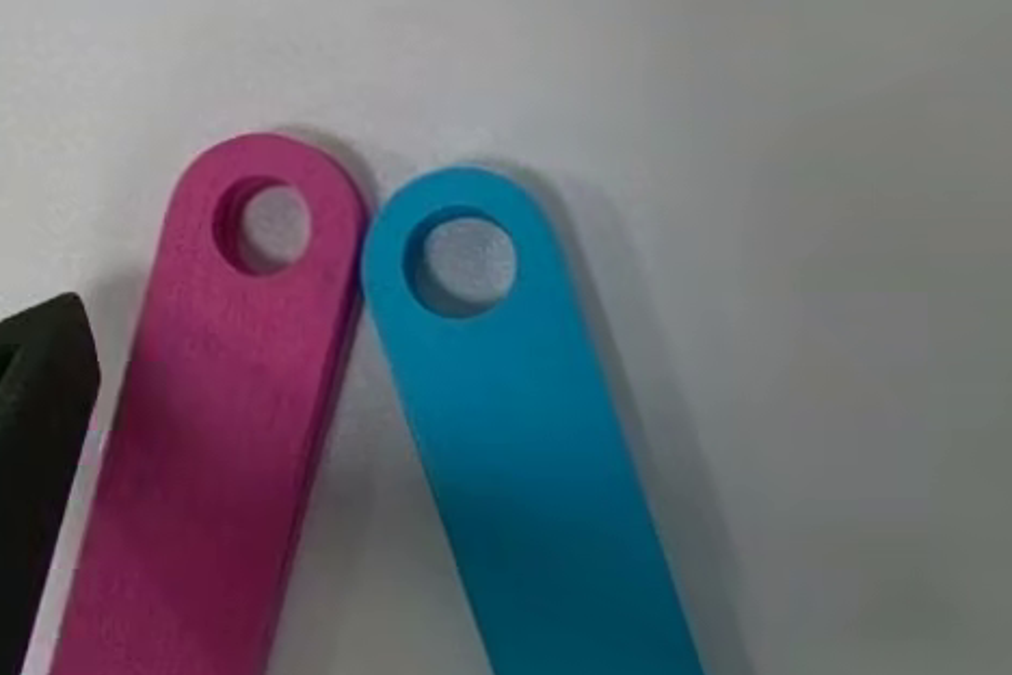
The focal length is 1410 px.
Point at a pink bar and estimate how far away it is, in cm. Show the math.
Pixel: (238, 349)
Edge pixels: (62, 622), (262, 673)
Size in pixels = sqrt((262 - 62)**2 + (673 - 622)**2) = 206 px
Physical size ~ 1.9 cm
Distance from the camera = focal length * physical size / size in pixels = 1410 * 1.9 / 206 = 13.0 cm
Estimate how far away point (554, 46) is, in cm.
13.4
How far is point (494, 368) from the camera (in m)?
0.13
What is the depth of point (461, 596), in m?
0.13
